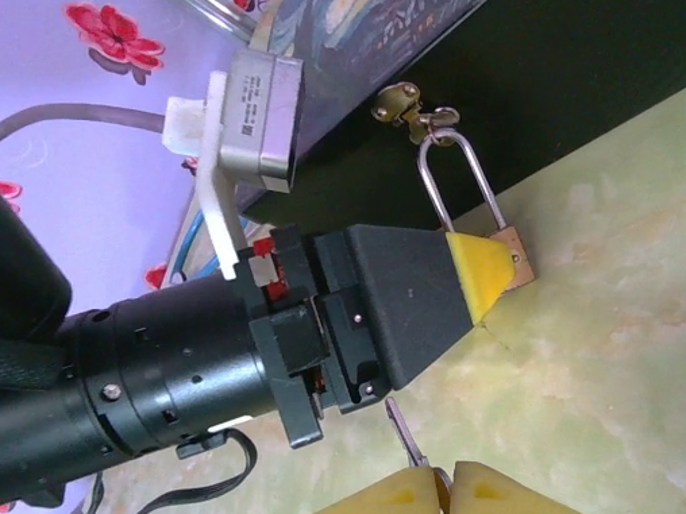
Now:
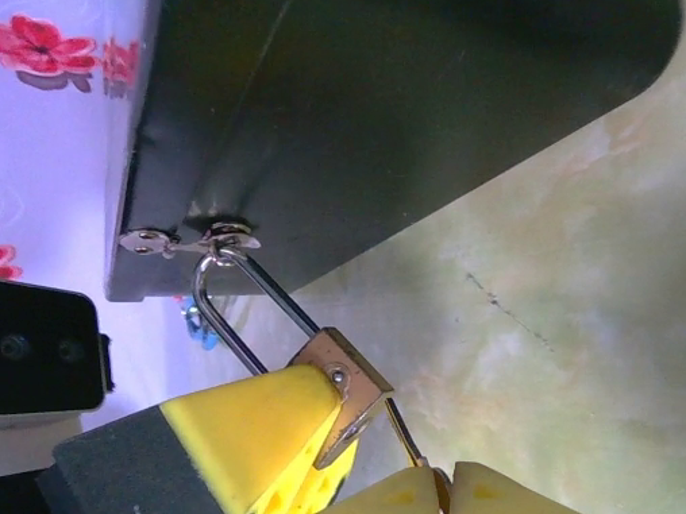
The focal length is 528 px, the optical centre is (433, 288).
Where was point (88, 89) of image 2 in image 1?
[143, 83]
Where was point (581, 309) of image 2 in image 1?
[536, 336]
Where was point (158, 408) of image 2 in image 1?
moved
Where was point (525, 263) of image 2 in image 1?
[510, 308]
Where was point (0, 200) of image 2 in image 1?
[28, 145]
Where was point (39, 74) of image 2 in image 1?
[107, 57]
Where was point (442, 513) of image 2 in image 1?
on the gripper
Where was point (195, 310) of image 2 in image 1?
hidden
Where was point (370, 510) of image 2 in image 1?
on the gripper
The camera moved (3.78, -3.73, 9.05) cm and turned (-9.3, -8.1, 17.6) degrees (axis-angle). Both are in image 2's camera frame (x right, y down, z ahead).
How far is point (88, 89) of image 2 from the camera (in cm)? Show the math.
Match in image 1: (143, 83)
Lens distortion: small
Without the rotation = (143, 83) rotated by (9.3, 8.1, -17.6) degrees = (159, 87)
Disparity in x = 159 - 88 = 71 px
Pixels from centre = 159 - 433 = -274 px
Depth = (focal length · move right - pixels from centre · move ahead) / disparity = (528 · 3.78 - (-274) · 9.05) / 71 = (1995.84 - (-2479.7)) / 71 = 4475.54 / 71 = 63.0 cm
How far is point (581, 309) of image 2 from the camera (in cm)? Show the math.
Match in image 1: (536, 336)
Lens distortion: small
Without the rotation = (536, 336) rotated by (9.3, 8.1, -17.6) degrees = (613, 205)
Disparity in y = 205 - 309 = -104 px
Pixels from centre = 205 - 288 = -83 px
Depth = (focal length · move down - pixels from centre · move ahead) / disparity = (528 · (-3.73) - (-83) · 9.05) / (-104) = (-1969.44 - (-751.15)) / (-104) = -1218.29 / (-104) = 11.7 cm
